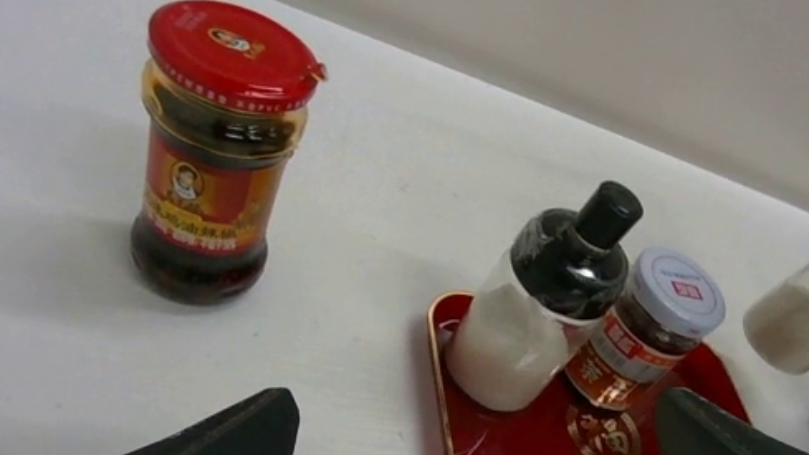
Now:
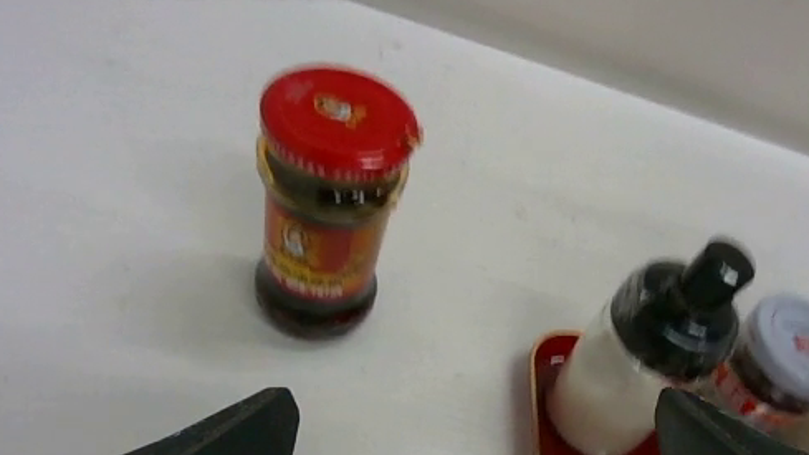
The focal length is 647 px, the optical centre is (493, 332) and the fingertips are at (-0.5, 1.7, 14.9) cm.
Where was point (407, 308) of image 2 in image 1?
[299, 274]
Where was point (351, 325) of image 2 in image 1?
[242, 287]
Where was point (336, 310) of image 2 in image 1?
[228, 267]
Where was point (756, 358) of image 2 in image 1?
[643, 303]
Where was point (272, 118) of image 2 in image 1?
[164, 42]
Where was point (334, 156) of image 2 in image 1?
[236, 85]
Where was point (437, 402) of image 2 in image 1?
[337, 364]
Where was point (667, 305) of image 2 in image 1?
[565, 246]
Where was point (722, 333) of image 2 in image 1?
[615, 273]
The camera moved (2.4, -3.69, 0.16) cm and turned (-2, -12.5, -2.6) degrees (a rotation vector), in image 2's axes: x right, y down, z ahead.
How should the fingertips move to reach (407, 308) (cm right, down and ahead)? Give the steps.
Same point in image 1: (299, 274)
Lens distortion: small
Corrected for the turn = (299, 274) rotated by (2, 12.5, 2.6) degrees = (448, 248)
Parallax in y = 248 - 308 = -60 px
Pixels from centre = 248 - 332 = -84 px
Depth = (focal length * move down - pixels from centre * move ahead) / parallax = (647 * (-3.69) - (-84) * 0.16) / (-60) = (-2387.43 - (-13.44)) / (-60) = -2373.99 / (-60) = 39.6 cm
Right of the camera = (x - centre x) * depth / focal length = (407 - 493) * 39.6 / 647 = -5.3 cm
Down from the camera = (y - centre y) * depth / focal length = (308 - 332) * 39.6 / 647 = -1.5 cm
Offset = (right, down, depth) - fingertips = (-5.3, -1.5, 39.6) - (-0.5, 1.7, 14.9) = (-4.8, -3.2, 24.7) cm
If I closed now, would that point be between the fingertips? no
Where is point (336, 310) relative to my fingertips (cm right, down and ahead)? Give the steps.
Same point in image 1: (228, 267)
Lens distortion: small
Corrected for the turn = (228, 267) rotated by (2, 12.5, 2.6) degrees = (384, 240)
Parallax in y = 240 - 310 = -70 px
Pixels from centre = 240 - 332 = -92 px
Depth = (focal length * move down - pixels from centre * move ahead) / parallax = (647 * (-3.69) - (-92) * 0.16) / (-70) = (-2387.43 - (-14.72)) / (-70) = -2372.71 / (-70) = 33.9 cm
Right of the camera = (x - centre x) * depth / focal length = (336 - 493) * 33.9 / 647 = -8.2 cm
Down from the camera = (y - centre y) * depth / focal length = (310 - 332) * 33.9 / 647 = -1.2 cm
Offset = (right, down, depth) - fingertips = (-8.2, -1.2, 33.9) - (-0.5, 1.7, 14.9) = (-7.7, -2.9, 19.0) cm
If I closed now, would that point be between the fingertips? no
